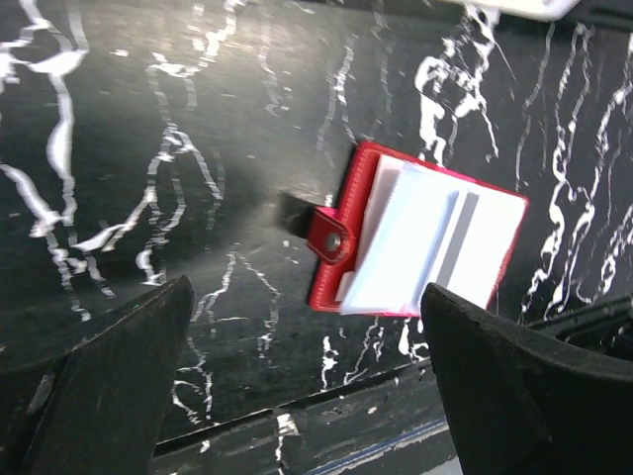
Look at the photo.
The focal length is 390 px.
distance camera to the point at (292, 253) = 22.3 cm.
the point at (316, 349) camera range = 25.4 cm.
the point at (24, 196) depth estimate = 16.0 cm.
nearest to cam (the point at (275, 408)|the point at (47, 252)) = The point at (47, 252).
the point at (105, 206) camera depth = 17.4 cm.
the point at (25, 142) observed depth = 15.5 cm.
measured distance the point at (24, 196) to the point at (292, 253) = 12.9 cm.
